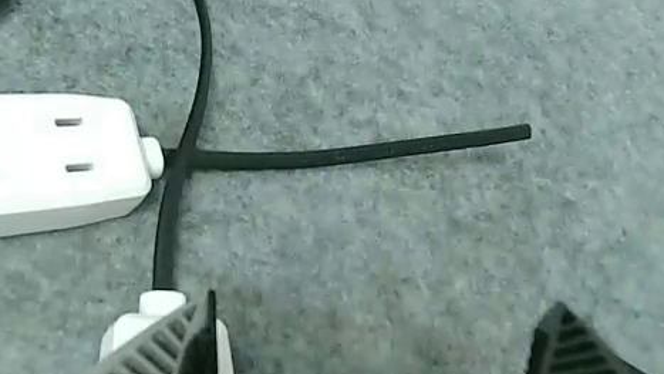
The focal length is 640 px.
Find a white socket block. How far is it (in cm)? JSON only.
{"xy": [14, 165], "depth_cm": 14.4}
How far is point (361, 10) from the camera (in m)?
0.24
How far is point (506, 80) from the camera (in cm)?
26.3
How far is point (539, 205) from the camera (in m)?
0.25
